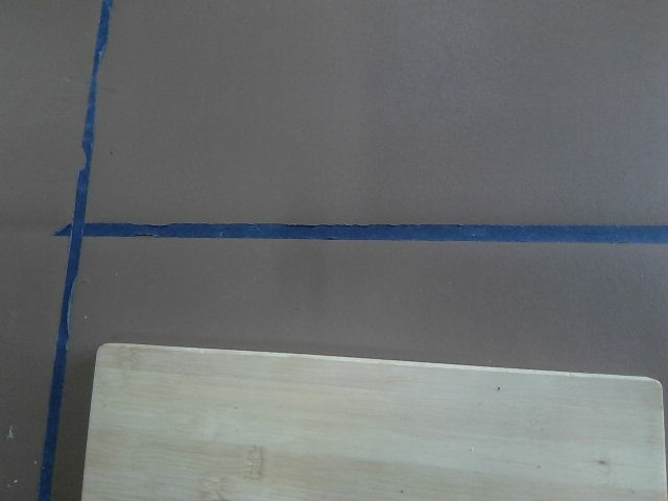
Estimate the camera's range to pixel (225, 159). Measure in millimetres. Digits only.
340
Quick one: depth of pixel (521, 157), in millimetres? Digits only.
298
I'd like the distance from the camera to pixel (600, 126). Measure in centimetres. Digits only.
29.2
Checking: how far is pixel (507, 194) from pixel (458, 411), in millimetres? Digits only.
133
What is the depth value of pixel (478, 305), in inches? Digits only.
11.4
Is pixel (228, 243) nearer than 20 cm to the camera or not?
no
